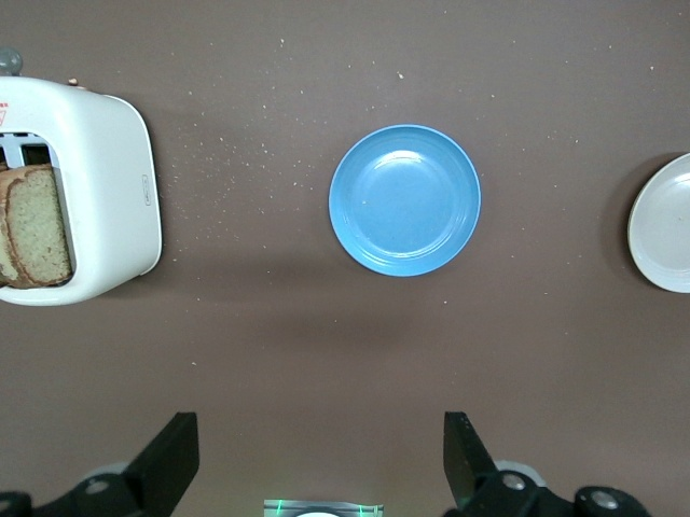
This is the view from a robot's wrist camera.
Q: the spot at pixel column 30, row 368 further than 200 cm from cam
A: no
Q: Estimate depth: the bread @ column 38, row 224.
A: 37.4 cm
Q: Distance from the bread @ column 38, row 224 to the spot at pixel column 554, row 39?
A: 61.7 cm
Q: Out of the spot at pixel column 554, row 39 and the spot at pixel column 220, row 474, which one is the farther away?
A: the spot at pixel column 220, row 474
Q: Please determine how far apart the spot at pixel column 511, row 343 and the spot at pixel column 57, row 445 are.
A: 71.6 cm
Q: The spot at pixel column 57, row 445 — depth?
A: 64.5 cm
